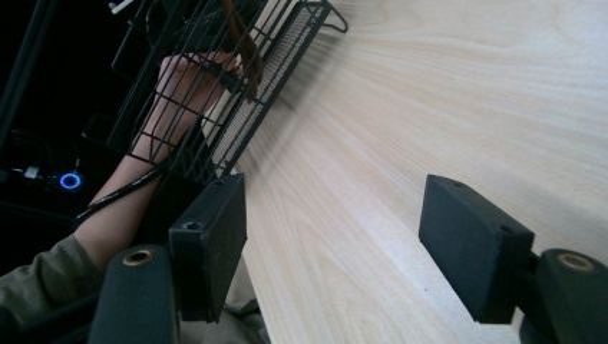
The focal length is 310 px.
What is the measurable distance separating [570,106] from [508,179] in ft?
0.122

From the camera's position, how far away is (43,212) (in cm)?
102.5

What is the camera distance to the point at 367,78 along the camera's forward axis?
9.40 inches

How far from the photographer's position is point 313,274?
207 millimetres

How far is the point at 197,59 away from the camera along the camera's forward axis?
0.391m

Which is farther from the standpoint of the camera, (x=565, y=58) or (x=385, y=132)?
(x=385, y=132)

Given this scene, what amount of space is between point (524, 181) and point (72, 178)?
1347 millimetres

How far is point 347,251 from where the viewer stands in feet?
0.626

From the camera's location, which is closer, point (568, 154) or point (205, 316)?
point (205, 316)

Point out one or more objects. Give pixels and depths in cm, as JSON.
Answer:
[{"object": "olive-green sleeve", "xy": [39, 275], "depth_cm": 40.2}]

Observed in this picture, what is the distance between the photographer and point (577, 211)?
113mm

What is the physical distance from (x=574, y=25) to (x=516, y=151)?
0.061m

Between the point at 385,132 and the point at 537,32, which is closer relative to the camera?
the point at 537,32

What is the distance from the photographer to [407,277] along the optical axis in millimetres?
155

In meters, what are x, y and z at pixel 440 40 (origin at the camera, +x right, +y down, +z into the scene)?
(0.086, -0.082, 0.194)

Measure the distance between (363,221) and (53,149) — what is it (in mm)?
1275

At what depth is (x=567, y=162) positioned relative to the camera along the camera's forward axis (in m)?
0.121

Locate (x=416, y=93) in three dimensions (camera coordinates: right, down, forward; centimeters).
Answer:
(7.0, -4.9, 19.4)
